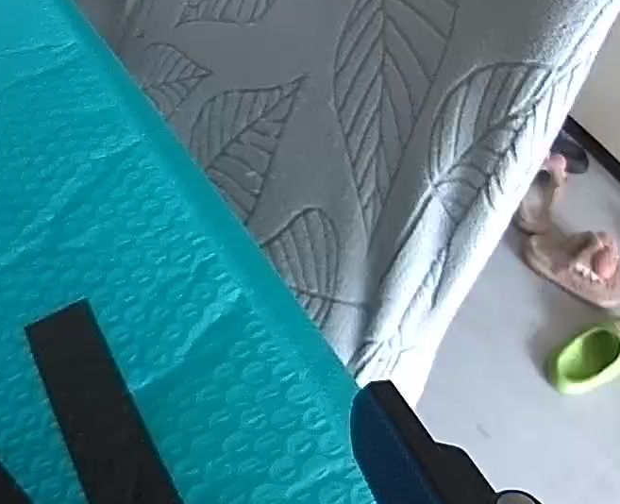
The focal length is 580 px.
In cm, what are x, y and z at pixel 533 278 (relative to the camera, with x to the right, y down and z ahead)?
(48.3, 5.9, 118.1)

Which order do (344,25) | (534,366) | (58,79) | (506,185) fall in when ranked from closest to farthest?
(58,79)
(506,185)
(344,25)
(534,366)

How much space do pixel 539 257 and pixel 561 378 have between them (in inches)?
10.84

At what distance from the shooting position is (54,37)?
28.2 centimetres

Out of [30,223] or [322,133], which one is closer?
[30,223]

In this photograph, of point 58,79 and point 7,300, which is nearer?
point 7,300

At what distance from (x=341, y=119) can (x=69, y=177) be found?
0.602ft

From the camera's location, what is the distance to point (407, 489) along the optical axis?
93 millimetres

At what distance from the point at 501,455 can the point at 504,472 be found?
0.104ft

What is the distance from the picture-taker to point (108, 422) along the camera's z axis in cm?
16.1

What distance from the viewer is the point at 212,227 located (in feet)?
0.672

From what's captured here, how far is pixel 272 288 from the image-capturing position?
0.190 m

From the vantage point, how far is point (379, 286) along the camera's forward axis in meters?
0.355

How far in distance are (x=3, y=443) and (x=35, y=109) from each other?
0.164 m

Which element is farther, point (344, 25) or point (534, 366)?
point (534, 366)

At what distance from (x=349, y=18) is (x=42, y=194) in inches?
8.54

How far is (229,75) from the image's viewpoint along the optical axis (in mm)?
411

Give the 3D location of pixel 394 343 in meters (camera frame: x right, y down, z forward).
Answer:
(0.056, 0.058, 0.369)

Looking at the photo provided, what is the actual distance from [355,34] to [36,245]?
229 millimetres

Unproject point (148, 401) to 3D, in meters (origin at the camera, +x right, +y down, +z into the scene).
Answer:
(-0.047, 0.045, 0.165)

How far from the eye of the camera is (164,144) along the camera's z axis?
0.230 metres

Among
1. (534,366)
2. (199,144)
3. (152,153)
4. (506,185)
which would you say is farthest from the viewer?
(534,366)

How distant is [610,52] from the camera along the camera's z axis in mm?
1236
